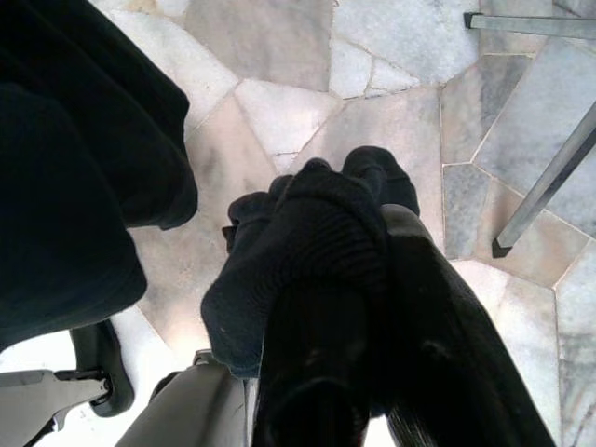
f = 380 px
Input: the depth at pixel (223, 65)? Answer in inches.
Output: 25.1 in
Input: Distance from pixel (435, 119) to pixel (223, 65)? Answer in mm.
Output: 373 mm
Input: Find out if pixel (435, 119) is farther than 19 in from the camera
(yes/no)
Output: yes
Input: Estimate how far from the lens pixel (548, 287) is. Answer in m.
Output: 0.645 m
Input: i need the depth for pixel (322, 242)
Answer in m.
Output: 0.060 m
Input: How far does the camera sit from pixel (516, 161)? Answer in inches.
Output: 25.3 in
